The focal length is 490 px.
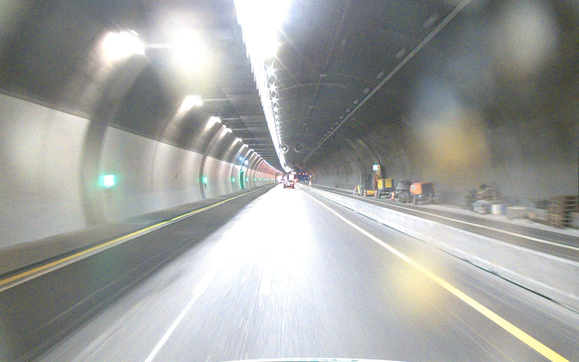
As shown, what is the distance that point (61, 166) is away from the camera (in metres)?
12.8

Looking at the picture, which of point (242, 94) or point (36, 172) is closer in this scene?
point (36, 172)

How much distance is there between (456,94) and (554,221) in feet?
33.2

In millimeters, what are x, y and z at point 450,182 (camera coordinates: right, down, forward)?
(10312, 280, 32142)

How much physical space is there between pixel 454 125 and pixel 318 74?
9.34 meters

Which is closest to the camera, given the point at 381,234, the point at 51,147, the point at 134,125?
the point at 51,147

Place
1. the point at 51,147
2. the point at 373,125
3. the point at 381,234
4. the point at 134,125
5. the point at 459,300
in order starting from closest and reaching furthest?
the point at 459,300, the point at 51,147, the point at 381,234, the point at 134,125, the point at 373,125

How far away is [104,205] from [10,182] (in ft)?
17.3

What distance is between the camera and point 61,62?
36.6 ft

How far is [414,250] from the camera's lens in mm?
10748

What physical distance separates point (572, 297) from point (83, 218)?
482 inches

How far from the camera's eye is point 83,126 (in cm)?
1373

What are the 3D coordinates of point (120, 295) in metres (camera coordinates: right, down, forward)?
(-2.27, 1.46, 6.36)

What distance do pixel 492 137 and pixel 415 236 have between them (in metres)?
13.7

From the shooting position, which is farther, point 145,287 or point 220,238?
point 220,238

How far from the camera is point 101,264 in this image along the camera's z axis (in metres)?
8.70

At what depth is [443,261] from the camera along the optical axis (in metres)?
9.24

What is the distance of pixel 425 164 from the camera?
3767 cm

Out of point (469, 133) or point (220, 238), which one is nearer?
point (220, 238)

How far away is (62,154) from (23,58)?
354 cm

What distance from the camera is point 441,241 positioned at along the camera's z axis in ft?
36.6

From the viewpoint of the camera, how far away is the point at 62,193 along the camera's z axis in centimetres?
1288

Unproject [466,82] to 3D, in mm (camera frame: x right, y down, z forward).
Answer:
(8186, -4318, 23189)
